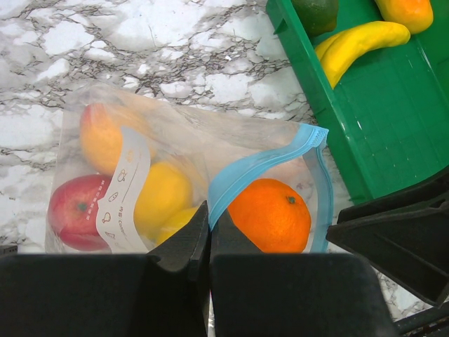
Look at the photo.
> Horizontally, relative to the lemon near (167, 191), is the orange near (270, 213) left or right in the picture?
Right
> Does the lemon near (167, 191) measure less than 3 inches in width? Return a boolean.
True
